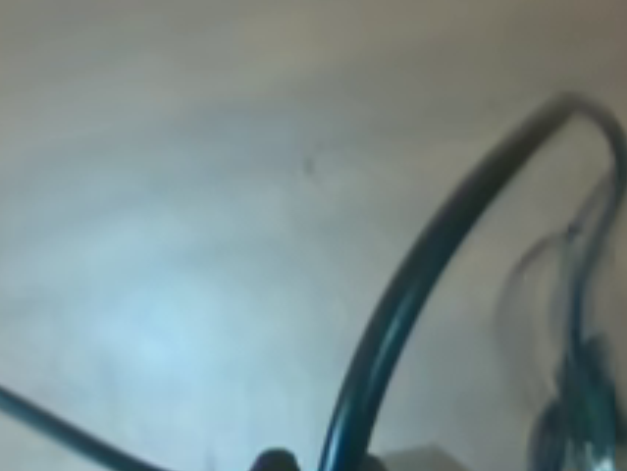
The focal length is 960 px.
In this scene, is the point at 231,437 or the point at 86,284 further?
the point at 86,284

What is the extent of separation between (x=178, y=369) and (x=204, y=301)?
0.039 meters

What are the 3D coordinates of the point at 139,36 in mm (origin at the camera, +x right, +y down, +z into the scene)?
(-109, -125, 591)

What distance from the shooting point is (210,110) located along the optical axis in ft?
1.813

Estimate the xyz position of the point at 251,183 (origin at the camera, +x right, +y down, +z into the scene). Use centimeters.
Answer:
(-3.4, -2.9, 52.9)

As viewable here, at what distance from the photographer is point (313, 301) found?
497 mm

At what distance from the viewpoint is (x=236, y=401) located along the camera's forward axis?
507mm

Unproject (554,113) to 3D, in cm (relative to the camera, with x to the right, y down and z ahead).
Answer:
(11.6, -5.9, 45.7)

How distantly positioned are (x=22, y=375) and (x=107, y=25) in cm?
22.3

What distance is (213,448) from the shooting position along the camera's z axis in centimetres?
50.8

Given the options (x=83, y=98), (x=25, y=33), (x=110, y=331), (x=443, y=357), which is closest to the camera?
(x=443, y=357)

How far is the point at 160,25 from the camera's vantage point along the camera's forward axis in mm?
584

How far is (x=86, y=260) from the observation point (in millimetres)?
574

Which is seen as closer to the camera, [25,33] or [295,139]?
[295,139]

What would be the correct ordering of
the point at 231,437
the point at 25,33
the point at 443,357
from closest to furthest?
the point at 443,357 < the point at 231,437 < the point at 25,33

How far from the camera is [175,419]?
52.2cm

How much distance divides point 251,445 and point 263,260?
95mm

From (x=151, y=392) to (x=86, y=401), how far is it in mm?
45

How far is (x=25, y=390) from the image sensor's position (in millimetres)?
574

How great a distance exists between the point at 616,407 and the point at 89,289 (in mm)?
305

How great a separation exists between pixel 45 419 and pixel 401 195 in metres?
0.248

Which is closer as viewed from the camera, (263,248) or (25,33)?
(263,248)

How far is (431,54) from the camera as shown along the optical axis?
19.44 inches
